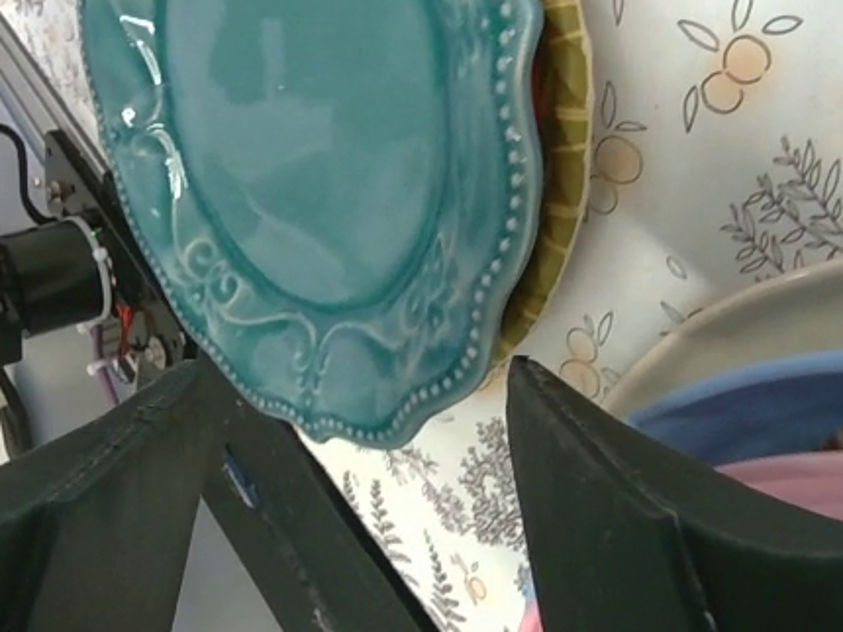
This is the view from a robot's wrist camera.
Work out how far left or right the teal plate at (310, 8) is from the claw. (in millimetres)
13 to the left
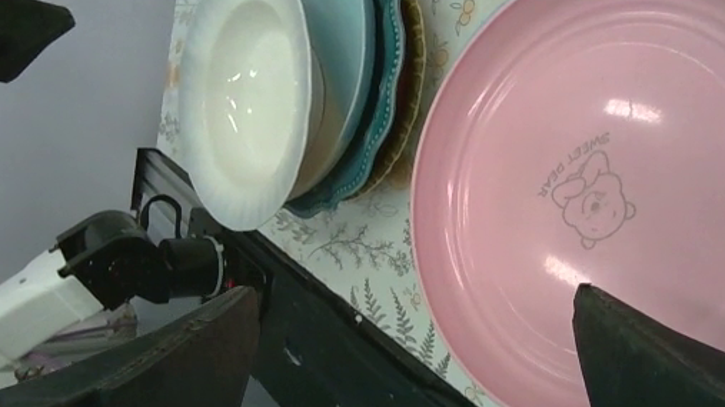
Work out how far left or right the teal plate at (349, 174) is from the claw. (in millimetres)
45 to the left
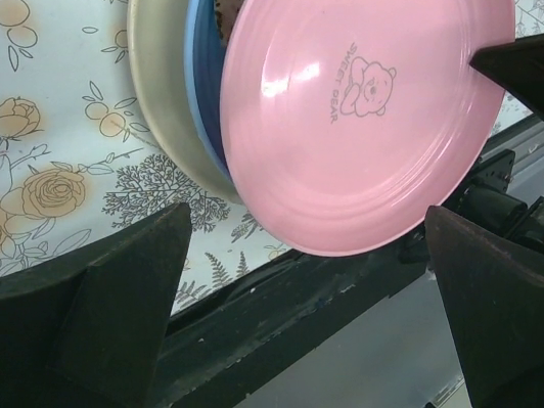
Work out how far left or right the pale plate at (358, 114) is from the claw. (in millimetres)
29 to the right
